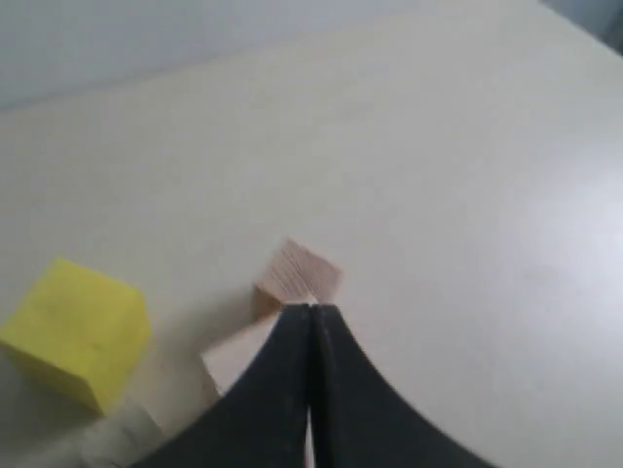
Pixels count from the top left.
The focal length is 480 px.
left or right of the gripper, the wood cube seen at [297, 275]?
Options: right | left

left

The yellow cube seen at [76, 335]: left or right of the hand?
Options: right | left

left

tcp to the wood cube seen at [297, 275] along the approach axis, how far
Options: 2in | 4in | 1in | 8in

8in

